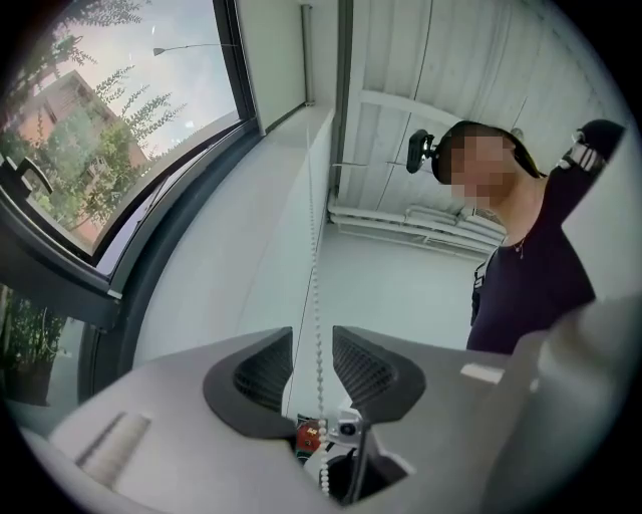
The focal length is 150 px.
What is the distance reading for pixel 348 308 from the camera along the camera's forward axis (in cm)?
168.7

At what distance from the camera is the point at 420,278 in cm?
185.4

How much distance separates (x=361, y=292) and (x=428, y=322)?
974mm

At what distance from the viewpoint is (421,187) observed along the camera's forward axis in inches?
64.56

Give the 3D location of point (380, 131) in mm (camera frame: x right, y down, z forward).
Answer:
(644, -1243, 1222)

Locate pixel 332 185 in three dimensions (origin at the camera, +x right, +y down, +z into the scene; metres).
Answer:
(0.206, -0.911, 1.908)

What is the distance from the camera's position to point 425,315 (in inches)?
63.25

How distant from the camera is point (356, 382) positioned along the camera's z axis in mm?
80

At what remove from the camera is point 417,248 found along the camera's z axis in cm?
209.2

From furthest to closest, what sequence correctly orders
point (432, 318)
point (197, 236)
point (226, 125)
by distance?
point (432, 318) > point (226, 125) > point (197, 236)

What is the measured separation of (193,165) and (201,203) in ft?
0.37

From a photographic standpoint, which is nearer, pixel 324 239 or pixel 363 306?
pixel 363 306

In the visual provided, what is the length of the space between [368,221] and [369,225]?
0.05 metres

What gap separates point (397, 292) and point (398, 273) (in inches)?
10.64

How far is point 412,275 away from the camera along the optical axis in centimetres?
187.8

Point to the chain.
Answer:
(320, 373)

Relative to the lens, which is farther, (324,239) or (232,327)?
(324,239)

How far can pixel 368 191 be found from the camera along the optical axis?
1.90 m
